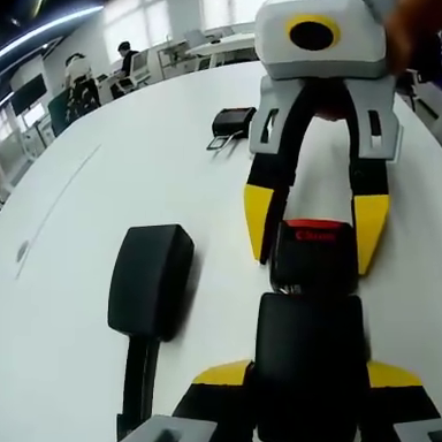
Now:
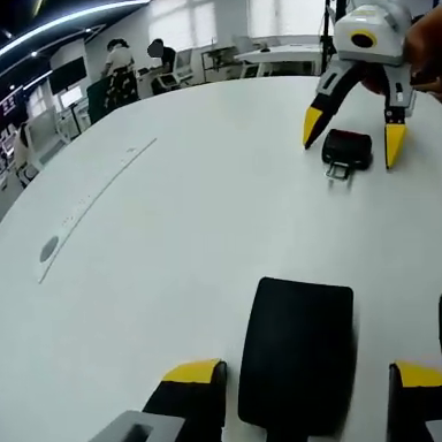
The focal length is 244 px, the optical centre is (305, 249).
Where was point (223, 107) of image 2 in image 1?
[158, 105]
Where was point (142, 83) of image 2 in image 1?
[102, 90]
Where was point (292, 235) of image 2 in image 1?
[177, 196]
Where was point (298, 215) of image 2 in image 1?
[185, 181]
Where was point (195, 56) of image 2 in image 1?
[151, 56]
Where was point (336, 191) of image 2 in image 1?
[221, 157]
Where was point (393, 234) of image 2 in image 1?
hidden
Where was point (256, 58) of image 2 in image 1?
[207, 50]
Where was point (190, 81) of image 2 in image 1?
[148, 81]
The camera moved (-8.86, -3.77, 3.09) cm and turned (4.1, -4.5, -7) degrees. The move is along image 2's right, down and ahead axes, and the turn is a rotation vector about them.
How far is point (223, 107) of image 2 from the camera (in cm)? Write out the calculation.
Same point in image 1: (158, 105)
Lens distortion: too large to triangulate
Depth by eye: about 40.9 cm
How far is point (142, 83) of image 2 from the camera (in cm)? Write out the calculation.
Same point in image 1: (102, 90)
Lens distortion: too large to triangulate
Depth by eye: about 241.3 cm
